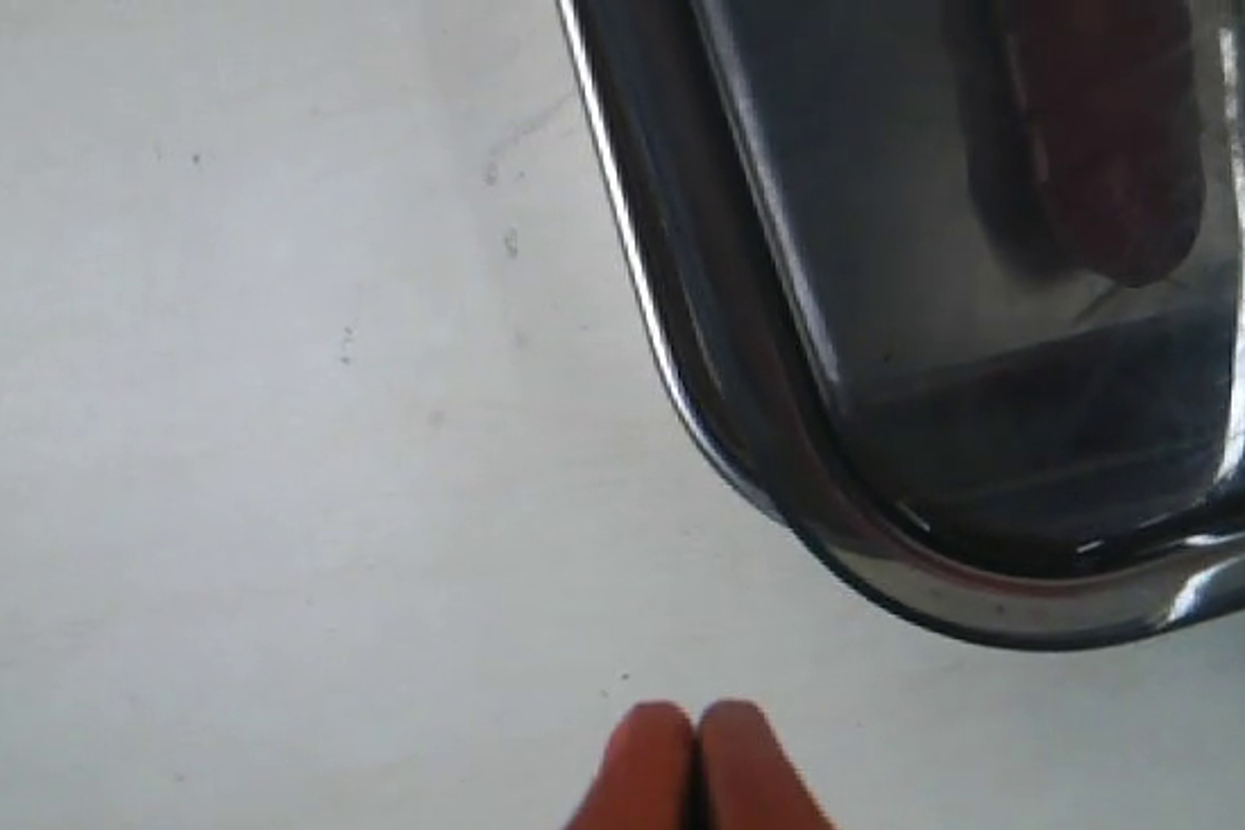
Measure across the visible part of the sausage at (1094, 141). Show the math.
Physical size ≈ 3.1 cm
Endpoints: (1031, 146), (1199, 134)
Apparent size = √((1199 − 1031)² + (146 − 134)²) = 168 px
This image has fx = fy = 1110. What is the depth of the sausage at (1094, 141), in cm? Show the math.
Depth = focal length × physical size ÷ apparent size = 1110 × 3.1 ÷ 168 = 20.5 cm
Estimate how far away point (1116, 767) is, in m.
0.232
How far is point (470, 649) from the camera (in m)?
0.225
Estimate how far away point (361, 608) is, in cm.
22.3
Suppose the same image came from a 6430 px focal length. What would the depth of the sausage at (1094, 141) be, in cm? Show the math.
Depth = focal length × physical size ÷ apparent size = 6430 × 3.1 ÷ 168 = 118.6 cm
